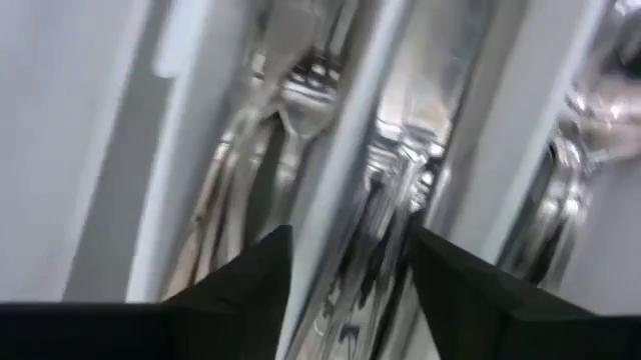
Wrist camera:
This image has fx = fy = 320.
Distance from the end of the fingers to the shiny handle @ <379, 212>, please.
1. 108 millimetres 2. 52 millimetres 3. 12 millimetres 4. 25 millimetres
-> 4
